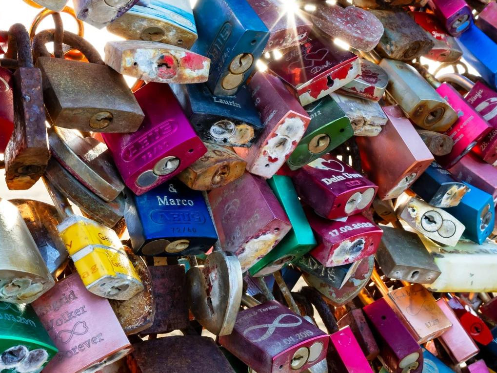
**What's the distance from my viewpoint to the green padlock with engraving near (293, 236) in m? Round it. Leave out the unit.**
0.42

